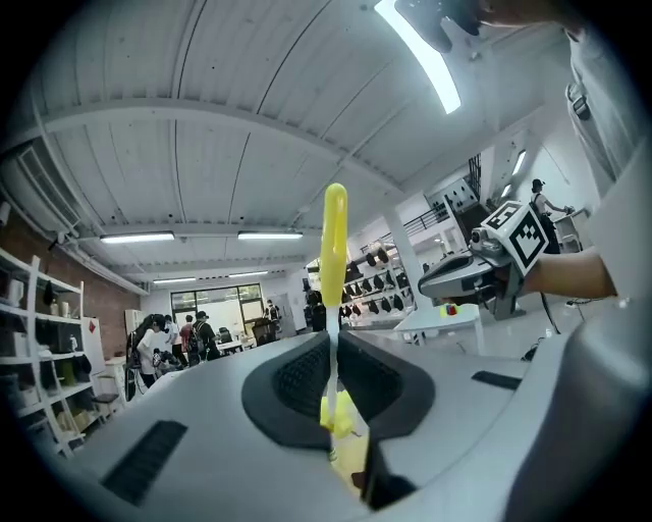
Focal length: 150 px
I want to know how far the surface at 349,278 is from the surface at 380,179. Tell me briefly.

roughly 202 cm

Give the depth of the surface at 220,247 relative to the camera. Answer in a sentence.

I'd say 306 cm.

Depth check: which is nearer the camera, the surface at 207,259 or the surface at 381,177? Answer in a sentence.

The surface at 381,177 is closer.

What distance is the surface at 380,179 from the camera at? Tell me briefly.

Close to 228 cm.

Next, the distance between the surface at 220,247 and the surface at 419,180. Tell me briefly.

Somewhere around 437 cm.

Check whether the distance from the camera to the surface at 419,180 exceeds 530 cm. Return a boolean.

False

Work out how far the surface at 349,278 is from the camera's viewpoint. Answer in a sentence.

The depth is 326 cm.

